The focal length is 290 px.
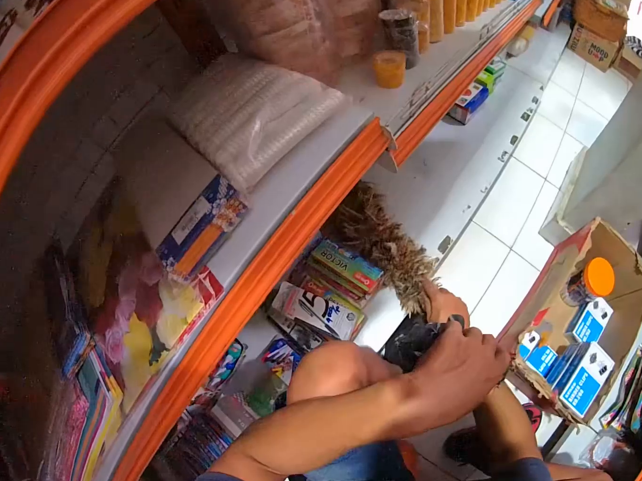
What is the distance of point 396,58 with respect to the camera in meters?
0.340

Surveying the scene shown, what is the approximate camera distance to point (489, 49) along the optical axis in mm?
375

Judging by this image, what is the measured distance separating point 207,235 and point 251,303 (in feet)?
0.245

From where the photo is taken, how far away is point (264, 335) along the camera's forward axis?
64.6 centimetres

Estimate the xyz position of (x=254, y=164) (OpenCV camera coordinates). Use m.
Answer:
(-0.059, -0.067, 0.245)

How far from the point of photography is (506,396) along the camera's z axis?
1.021 ft

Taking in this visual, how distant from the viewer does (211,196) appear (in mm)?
245

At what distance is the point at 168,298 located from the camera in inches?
10.06

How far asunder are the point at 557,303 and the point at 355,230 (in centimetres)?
58.8

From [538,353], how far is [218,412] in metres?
0.781

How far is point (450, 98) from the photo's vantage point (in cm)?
36.3

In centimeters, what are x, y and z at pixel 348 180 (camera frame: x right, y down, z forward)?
(2.6, -6.0, 28.2)

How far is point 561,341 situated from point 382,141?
76.0 centimetres

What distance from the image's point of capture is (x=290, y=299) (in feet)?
1.969

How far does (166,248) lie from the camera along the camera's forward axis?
240 mm

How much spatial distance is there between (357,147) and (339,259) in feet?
1.174

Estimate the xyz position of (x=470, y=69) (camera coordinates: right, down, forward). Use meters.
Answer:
(0.234, -0.283, 0.365)
